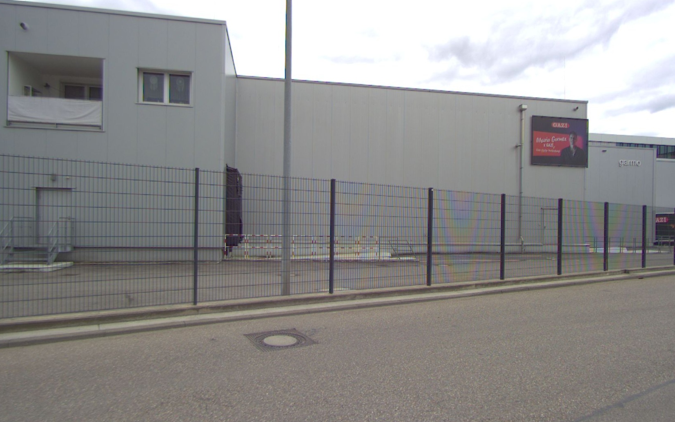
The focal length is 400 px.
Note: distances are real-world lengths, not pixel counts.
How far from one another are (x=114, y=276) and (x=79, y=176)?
22.6 feet

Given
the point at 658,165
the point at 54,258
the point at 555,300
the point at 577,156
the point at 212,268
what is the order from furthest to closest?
the point at 658,165 → the point at 577,156 → the point at 54,258 → the point at 212,268 → the point at 555,300

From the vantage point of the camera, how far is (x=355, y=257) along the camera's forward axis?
18285 millimetres

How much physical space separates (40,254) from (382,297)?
14706 millimetres

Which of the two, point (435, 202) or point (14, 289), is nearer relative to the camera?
point (14, 289)

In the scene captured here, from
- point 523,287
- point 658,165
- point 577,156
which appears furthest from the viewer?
point 658,165

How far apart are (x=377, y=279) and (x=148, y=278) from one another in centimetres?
603

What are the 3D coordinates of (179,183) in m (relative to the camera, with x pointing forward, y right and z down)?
(16.37, -6.42, -1.08)

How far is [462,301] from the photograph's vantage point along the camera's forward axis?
25.7 feet

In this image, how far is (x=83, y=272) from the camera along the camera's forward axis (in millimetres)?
12497

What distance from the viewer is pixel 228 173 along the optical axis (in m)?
17.8

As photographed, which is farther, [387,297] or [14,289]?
[14,289]

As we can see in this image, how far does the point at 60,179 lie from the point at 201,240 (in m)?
5.73

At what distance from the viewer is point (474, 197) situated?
82.4 ft

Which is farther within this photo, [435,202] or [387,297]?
[435,202]

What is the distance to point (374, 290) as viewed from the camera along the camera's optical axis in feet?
26.0

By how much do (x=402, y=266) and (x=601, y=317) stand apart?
7.63m

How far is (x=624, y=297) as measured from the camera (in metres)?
8.59

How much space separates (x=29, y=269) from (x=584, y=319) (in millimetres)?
15277

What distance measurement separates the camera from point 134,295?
7611 millimetres

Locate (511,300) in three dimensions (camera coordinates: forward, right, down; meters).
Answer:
(7.96, 3.44, 1.71)

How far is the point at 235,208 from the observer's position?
18.5 metres

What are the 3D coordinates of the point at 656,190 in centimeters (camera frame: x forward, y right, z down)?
(4757, 3730, -220)
